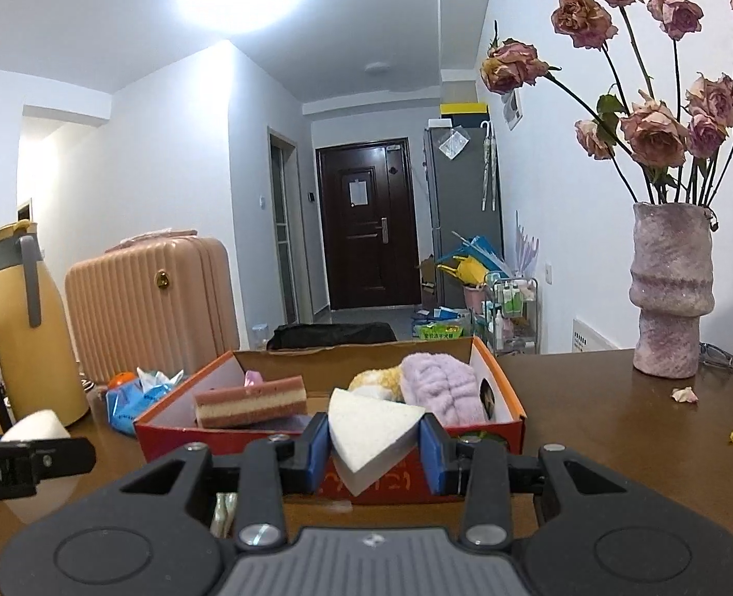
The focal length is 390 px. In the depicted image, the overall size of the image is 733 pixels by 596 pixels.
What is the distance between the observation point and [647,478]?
0.779ft

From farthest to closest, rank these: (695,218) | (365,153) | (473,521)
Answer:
(365,153), (695,218), (473,521)

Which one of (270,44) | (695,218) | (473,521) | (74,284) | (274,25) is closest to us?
(473,521)

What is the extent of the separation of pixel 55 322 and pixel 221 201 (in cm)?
250.5

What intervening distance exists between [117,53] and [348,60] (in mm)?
2178

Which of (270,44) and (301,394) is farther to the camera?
(270,44)

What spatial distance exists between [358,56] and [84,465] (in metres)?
3.943

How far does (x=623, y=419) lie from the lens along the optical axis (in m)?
0.343

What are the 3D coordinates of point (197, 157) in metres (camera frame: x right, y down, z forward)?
(-1.320, -1.128, 2.690)

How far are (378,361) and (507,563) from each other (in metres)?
0.442

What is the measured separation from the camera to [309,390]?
50.4cm

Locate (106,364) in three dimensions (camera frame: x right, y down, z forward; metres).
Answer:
(-0.457, 0.105, 0.557)

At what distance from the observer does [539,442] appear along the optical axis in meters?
0.333

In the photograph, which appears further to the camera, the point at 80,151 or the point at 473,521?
the point at 80,151

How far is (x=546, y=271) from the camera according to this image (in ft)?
5.804

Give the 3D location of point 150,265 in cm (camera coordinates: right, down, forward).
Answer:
(-32.4, -5.4, 51.4)

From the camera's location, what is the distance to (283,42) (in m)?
2.766

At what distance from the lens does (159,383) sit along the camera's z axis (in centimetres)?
42.9

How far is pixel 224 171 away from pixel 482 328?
2.174 m

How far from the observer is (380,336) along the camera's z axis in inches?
50.84

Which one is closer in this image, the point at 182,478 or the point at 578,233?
the point at 182,478

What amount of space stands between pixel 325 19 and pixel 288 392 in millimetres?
3166

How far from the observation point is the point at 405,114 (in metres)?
4.442
